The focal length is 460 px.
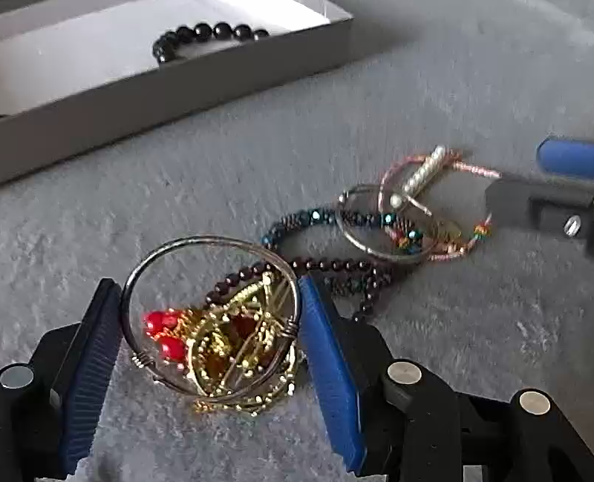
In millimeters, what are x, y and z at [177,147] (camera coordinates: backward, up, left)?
(-227, 48, 62)

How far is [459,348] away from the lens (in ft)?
0.571

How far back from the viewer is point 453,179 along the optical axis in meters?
0.243

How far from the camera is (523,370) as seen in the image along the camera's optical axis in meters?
0.170

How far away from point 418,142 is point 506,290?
0.348 feet

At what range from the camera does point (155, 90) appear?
21.5 centimetres

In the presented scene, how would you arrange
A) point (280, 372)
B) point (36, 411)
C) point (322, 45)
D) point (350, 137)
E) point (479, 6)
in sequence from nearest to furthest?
point (36, 411) < point (280, 372) < point (350, 137) < point (322, 45) < point (479, 6)

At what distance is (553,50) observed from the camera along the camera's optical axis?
0.409 meters

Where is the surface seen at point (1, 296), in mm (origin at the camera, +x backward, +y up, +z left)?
(-155, -26, 116)

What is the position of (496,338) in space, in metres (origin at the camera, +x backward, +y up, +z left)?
(-0.179, -0.043, -0.086)

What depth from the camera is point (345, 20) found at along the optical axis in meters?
0.277

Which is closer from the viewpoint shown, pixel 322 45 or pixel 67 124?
pixel 67 124

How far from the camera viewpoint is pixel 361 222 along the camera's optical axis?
0.209 meters

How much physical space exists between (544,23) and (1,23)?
0.589 metres

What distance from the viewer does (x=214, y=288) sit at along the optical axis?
178 millimetres

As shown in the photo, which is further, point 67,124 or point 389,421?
point 67,124

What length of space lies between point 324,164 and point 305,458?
14.6 cm

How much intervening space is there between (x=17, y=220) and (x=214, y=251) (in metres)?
0.093

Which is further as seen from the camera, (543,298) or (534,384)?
(543,298)

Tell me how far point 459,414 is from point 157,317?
11.4cm

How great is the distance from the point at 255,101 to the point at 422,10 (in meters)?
0.265

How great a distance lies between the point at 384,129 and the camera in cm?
26.4

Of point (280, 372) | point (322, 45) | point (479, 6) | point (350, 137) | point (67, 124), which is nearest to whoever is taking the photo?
point (280, 372)
